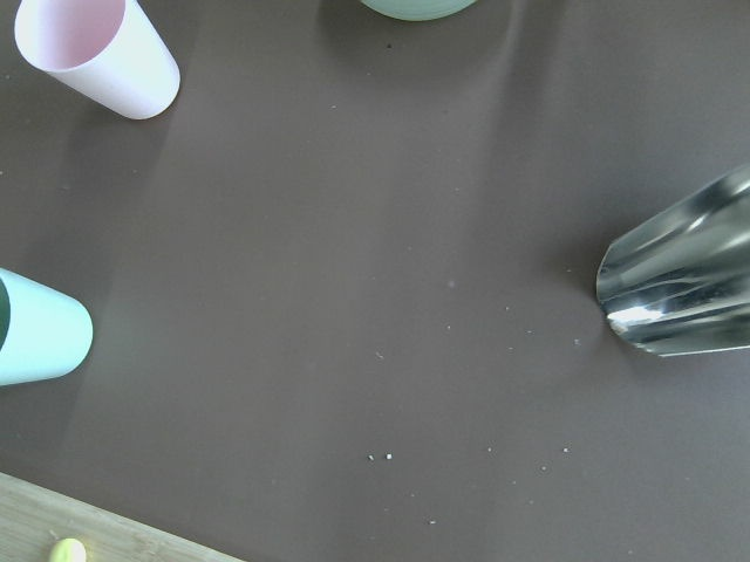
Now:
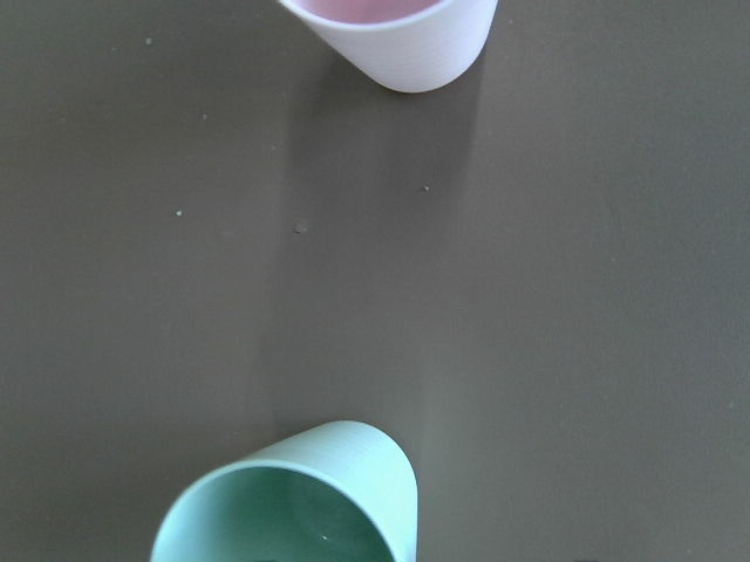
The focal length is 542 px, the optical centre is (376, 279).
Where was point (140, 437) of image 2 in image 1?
out of view
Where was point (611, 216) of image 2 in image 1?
[221, 193]
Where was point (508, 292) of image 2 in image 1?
[164, 230]
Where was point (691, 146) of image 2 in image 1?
[264, 162]
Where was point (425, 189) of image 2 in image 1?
[134, 171]
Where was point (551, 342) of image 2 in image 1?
[181, 258]
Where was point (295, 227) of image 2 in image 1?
[62, 186]
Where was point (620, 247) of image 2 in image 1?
[223, 210]
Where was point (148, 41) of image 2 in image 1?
[7, 77]
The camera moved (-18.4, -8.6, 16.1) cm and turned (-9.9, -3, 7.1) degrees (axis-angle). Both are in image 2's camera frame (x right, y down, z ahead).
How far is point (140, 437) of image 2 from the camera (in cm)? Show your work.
Same point in image 1: out of view, so can't triangulate
Estimated depth ≈ 24.4 cm
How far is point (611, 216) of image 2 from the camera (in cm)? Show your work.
Same point in image 1: (221, 193)
Lens distortion: small
With the camera's turn undone = (221, 193) rotated by (9.9, 3, -7.1) degrees = (230, 115)
Disparity in x = 230 − 611 = -381 px
Pixels from centre = 230 − 376 = -146 px
Depth = (focal length × move right − pixels from centre × move ahead) / disparity = (542 × (-18.4) − (-146) × 16.1) / (-381) = (-9972.8 − (-2350.6)) / (-381) = -7622.2 / (-381) = 20.0 cm
